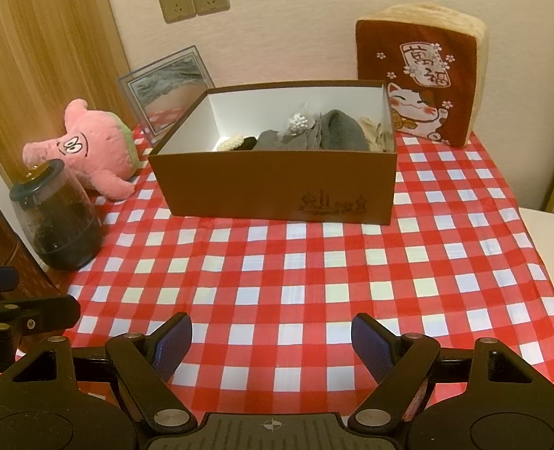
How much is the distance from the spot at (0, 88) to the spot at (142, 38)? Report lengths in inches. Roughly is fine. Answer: The actual distance between the spot at (0, 88) and the spot at (142, 38) is close to 17 inches.
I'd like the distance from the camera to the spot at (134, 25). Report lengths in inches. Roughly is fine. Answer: The spot at (134, 25) sits 28 inches from the camera.
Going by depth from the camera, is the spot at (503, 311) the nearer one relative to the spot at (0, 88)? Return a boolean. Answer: True
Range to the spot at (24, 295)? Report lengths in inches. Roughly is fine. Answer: From the look of it, the spot at (24, 295) is 13 inches from the camera.
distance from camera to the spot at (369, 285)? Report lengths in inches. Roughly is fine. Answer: Measured from the camera, the spot at (369, 285) is 15 inches away.
